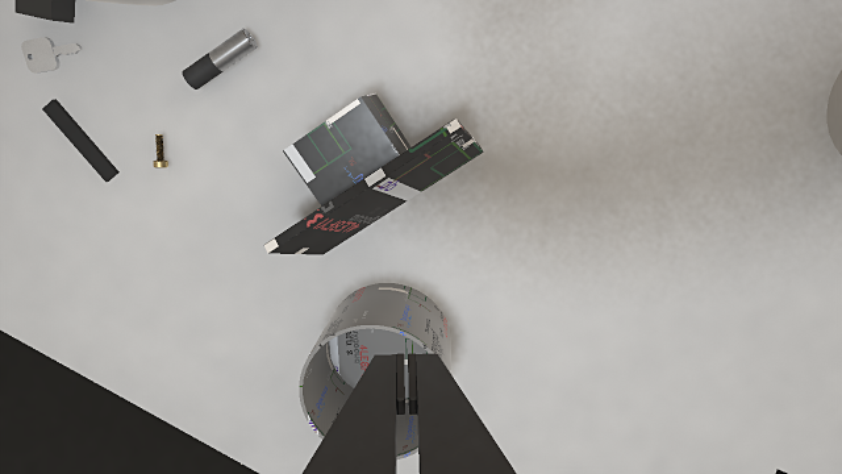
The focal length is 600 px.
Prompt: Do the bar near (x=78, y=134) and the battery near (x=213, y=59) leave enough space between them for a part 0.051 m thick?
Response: Yes.

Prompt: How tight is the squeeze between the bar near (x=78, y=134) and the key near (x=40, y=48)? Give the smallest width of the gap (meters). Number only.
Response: 0.018

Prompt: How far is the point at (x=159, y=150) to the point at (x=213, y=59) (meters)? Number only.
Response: 0.075

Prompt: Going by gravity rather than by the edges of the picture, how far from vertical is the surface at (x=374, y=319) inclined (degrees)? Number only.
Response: 1

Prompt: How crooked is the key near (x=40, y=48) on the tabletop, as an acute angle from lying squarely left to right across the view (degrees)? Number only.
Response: 10

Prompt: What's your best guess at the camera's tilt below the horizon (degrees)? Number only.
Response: 74

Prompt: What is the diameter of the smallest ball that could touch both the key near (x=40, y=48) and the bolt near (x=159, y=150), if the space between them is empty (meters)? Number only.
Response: 0.072

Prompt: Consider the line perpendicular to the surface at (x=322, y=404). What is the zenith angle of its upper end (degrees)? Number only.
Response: 89

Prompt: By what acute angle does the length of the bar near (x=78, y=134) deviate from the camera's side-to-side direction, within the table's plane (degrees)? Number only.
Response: 53

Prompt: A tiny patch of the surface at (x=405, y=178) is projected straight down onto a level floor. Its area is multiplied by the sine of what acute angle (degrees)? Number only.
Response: 21

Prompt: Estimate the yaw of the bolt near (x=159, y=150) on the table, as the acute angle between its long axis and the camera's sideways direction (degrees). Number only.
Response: 86

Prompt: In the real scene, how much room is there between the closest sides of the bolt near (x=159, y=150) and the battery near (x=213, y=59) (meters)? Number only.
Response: 0.041

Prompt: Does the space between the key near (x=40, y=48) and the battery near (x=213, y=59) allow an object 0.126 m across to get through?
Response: No.

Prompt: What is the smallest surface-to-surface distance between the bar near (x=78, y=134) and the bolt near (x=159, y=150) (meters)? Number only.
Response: 0.029

